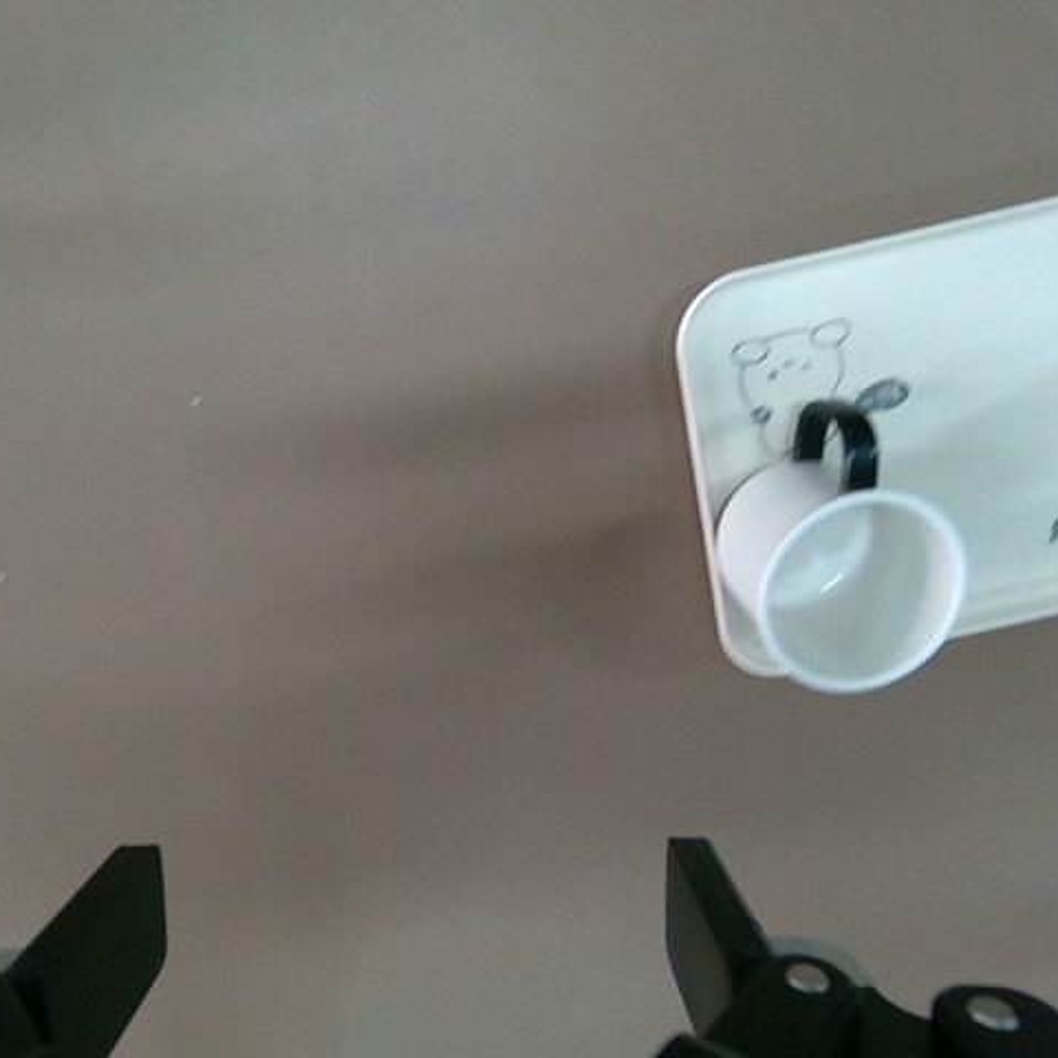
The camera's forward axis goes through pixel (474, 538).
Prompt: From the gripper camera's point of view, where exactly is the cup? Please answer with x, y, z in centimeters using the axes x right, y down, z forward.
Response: (20.4, 2.0, 46.5)

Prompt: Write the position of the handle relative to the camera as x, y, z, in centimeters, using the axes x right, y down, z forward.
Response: (16.6, -4.5, 37.1)

